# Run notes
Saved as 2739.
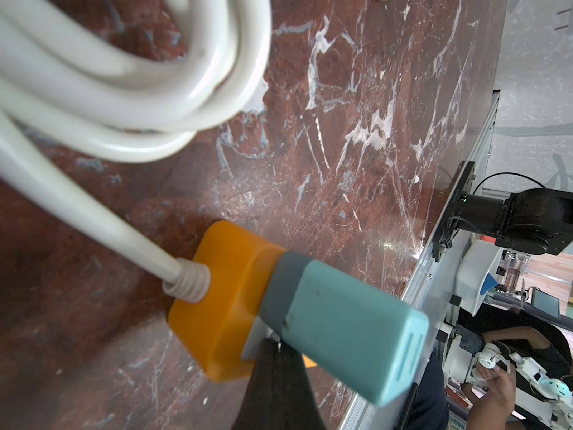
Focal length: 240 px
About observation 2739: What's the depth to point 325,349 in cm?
6.8
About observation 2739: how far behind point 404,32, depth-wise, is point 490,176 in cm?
51.8
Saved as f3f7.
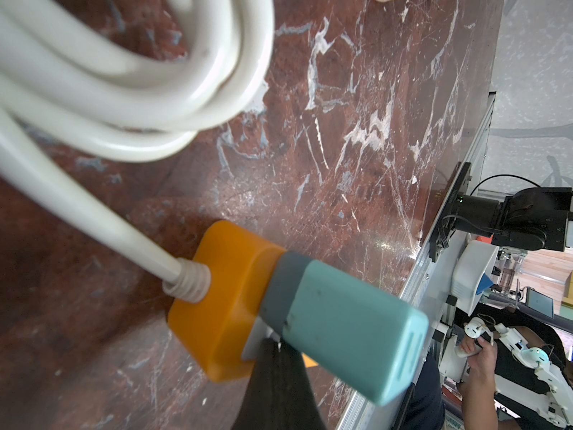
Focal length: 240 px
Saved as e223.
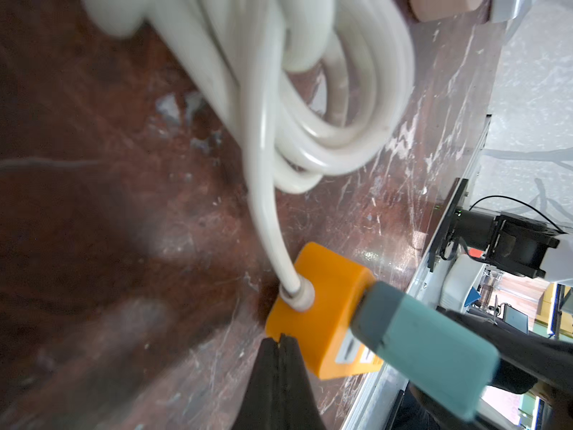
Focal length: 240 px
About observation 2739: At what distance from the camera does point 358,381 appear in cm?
6.1
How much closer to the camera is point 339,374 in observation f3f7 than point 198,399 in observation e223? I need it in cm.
3.3
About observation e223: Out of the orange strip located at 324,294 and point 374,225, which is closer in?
orange strip located at 324,294
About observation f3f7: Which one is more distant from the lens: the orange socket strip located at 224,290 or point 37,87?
orange socket strip located at 224,290
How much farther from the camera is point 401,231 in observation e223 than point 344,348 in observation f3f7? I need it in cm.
20.3
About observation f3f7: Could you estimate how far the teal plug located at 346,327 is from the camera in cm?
6.8
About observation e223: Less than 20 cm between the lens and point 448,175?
No.
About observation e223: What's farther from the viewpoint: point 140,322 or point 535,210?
point 535,210
